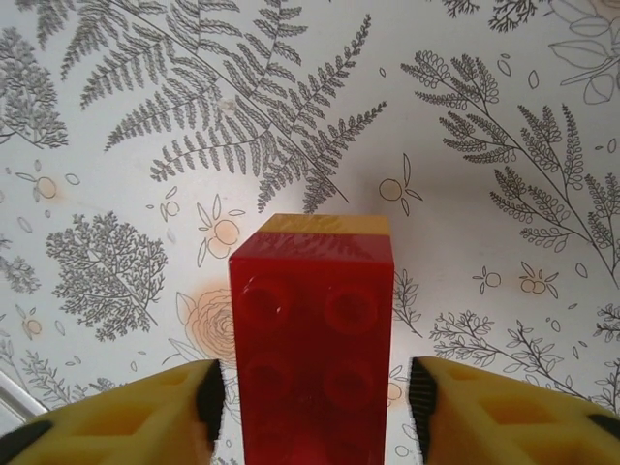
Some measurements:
Which vertical direction in the image takes the gripper toward the red lego brick @ (315, 339), down or up? Answer in JSON.
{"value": "up"}

Which way, up or down in the image, would the orange brick @ (325, 225) have to slide to end up at the red lego brick @ (315, 339)? Answer in JSON.
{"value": "down"}

Can you tell me whether moving the gripper 7 cm forward would bring its fingertips beyond the orange brick @ (325, 225)? Answer in JSON.
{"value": true}

